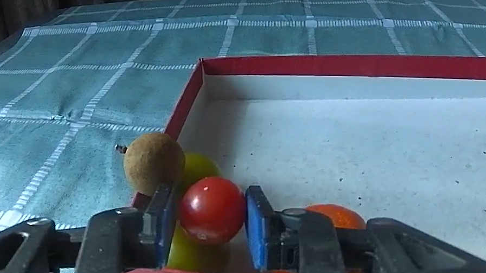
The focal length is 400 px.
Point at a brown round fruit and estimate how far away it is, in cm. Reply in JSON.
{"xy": [153, 161], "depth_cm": 16.5}
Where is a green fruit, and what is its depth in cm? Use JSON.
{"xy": [201, 166], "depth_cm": 19.7}
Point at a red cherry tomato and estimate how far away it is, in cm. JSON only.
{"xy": [213, 202], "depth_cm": 13.6}
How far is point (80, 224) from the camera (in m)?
0.212
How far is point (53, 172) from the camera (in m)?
0.253
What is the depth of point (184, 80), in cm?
35.5
